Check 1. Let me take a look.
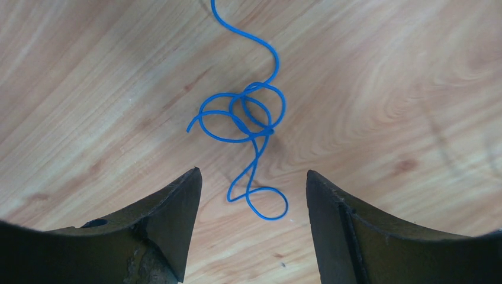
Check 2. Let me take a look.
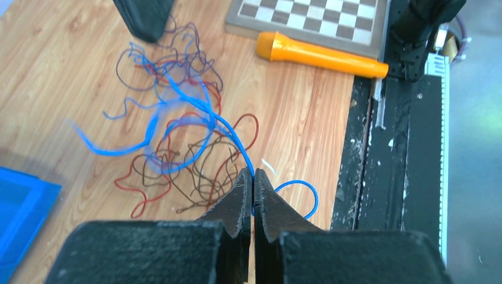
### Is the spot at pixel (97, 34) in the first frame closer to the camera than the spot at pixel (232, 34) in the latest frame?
yes

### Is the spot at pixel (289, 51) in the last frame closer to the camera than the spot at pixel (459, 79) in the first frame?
no

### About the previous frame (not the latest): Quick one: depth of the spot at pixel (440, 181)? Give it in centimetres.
19.0 cm

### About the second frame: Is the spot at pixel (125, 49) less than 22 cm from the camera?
no

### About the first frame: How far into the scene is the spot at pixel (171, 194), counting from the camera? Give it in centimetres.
10.1 cm

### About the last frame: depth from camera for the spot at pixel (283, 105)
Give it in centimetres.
44.6 cm

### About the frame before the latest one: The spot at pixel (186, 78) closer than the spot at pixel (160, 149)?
yes

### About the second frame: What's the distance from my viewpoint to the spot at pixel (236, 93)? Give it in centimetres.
45.3 cm

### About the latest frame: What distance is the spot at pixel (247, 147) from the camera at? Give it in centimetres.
42.1 cm

